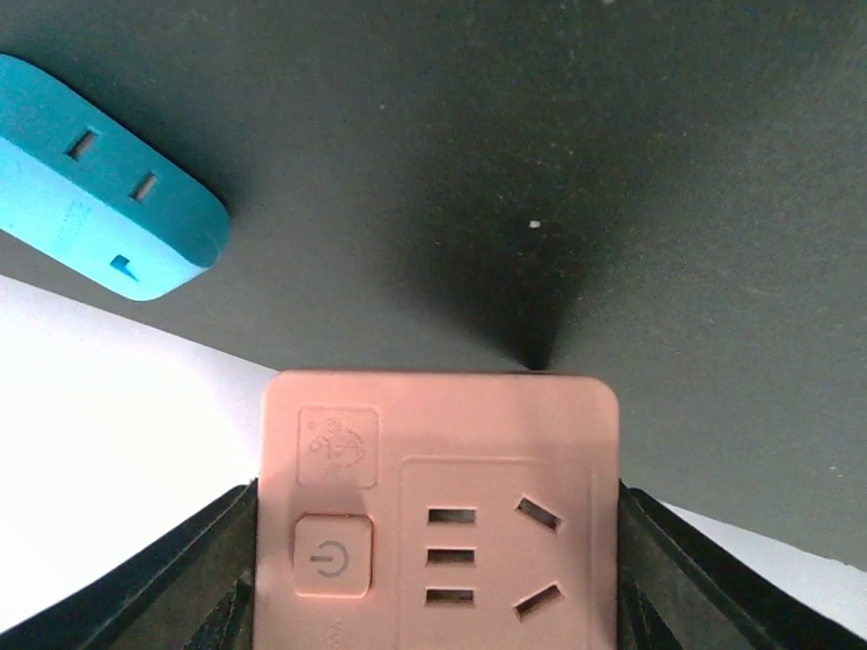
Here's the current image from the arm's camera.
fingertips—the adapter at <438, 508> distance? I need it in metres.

0.010 m.

